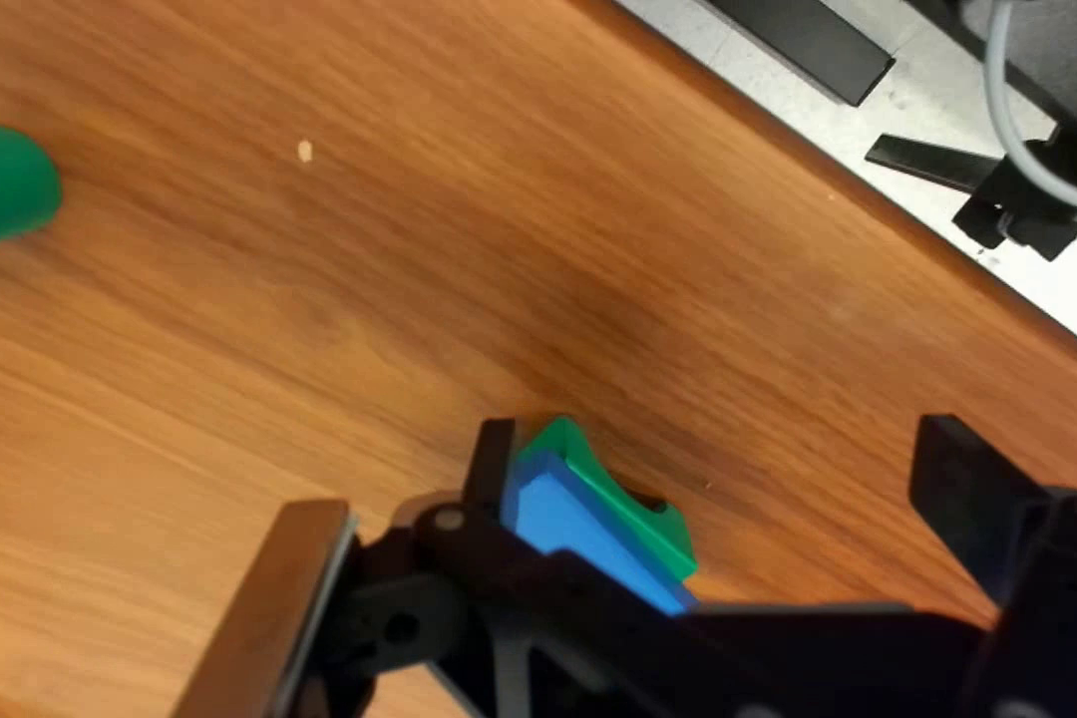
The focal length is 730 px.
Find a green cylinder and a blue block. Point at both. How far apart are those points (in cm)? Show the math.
Green cylinder: at (2, 189), depth ≈ 18.5 cm
Blue block: at (564, 518), depth ≈ 20.2 cm
Gap across the image ≈ 16.6 cm
Depth gap = 20.2 − 18.5 = 1.7 cm
Distance = √(gap across the image² + depth gap²) = √(16.6² + 1.7²) = 16.7 cm
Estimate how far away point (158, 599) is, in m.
0.27
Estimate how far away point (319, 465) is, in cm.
24.4
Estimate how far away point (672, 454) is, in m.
0.25
